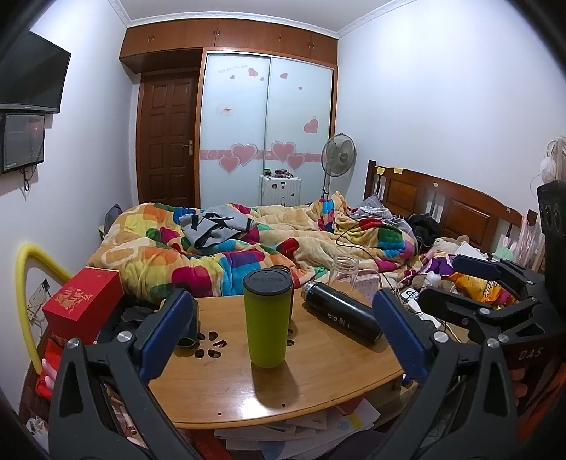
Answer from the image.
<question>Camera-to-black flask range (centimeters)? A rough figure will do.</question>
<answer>~41 centimeters</answer>
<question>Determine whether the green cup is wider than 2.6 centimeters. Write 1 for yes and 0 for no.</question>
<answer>1</answer>
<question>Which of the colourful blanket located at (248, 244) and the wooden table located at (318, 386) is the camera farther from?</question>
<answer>The colourful blanket</answer>
